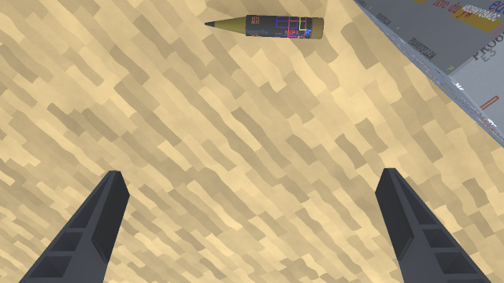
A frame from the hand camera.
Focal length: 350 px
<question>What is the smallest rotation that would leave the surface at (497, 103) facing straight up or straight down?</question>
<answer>0°</answer>
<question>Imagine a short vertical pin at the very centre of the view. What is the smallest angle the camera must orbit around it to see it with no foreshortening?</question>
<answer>60°</answer>
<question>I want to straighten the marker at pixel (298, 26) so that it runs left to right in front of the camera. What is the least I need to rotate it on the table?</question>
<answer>1°</answer>
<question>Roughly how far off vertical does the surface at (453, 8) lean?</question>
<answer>0°</answer>
